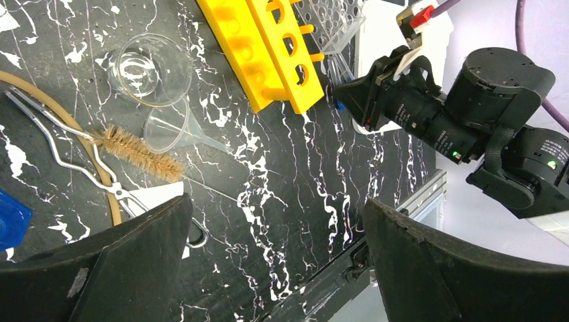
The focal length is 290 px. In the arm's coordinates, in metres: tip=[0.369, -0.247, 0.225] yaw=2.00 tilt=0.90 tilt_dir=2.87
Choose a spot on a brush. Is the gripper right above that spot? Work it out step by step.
Brush: at (123, 144)
Going straight down, the gripper lands at: (169, 151)
Gap right in the picture ≈ -0.032 m
Gap up in the picture ≈ 0.006 m
Picture right, in the arm's axes = (cos(yaw), sin(yaw)) = (cos(2.00), sin(2.00)) = (-0.416, 0.909)
Picture up, in the arm's axes = (-sin(yaw), cos(yaw)) = (-0.909, -0.416)
Move = gap right × picture right + gap up × picture up = -0.032 × (-0.416, 0.909) + 0.006 × (-0.909, -0.416) = (0.008, -0.032) m
New position = tip + move = (0.369, -0.247) + (0.008, -0.032) = (0.377, -0.279) m
Distance to move = √(0.008² + (-0.032)²) = 0.033 m
Lined up (within 0.02 m)? 0.033 ≥ 0.02, so no
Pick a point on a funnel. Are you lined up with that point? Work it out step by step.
Funnel: at (182, 132)
Going straight down, the gripper lands at: (169, 151)
Gap right in the picture ≈ 0.018 m
Gap up in the picture ≈ 0.016 m
Picture right, in the arm's axes = (cos(yaw), sin(yaw)) = (cos(2.00), sin(2.00)) = (-0.416, 0.909)
Picture up, in the arm's axes = (-sin(yaw), cos(yaw)) = (-0.909, -0.416)
Move = gap right × picture right + gap up × picture up = 0.018 × (-0.416, 0.909) + 0.016 × (-0.909, -0.416) = (-0.022, 0.010) m
New position = tip + move = (0.369, -0.247) + (-0.022, 0.010) = (0.347, -0.237) m
Distance to move = √((-0.022)² + 0.010²) = 0.024 m
Lined up (within 0.02 m)? 0.024 ≥ 0.02, so no
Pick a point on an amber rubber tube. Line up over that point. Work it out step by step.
Amber rubber tube: at (22, 83)
Going straight down, the gripper lands at: (169, 151)
Gap right in the picture ≈ -0.097 m
Gap up in the picture ≈ 0.061 m
Picture right, in the arm's axes = (cos(yaw), sin(yaw)) = (cos(2.00), sin(2.00)) = (-0.416, 0.909)
Picture up, in the arm's axes = (-sin(yaw), cos(yaw)) = (-0.909, -0.416)
Move = gap right × picture right + gap up × picture up = -0.097 × (-0.416, 0.909) + 0.061 × (-0.909, -0.416) = (-0.015, -0.114) m
New position = tip + move = (0.369, -0.247) + (-0.015, -0.114) = (0.354, -0.361) m
Distance to move = √((-0.015)² + (-0.114)²) = 0.115 m
Lined up already (within 0.02 m)? 0.115 ≥ 0.02, so no
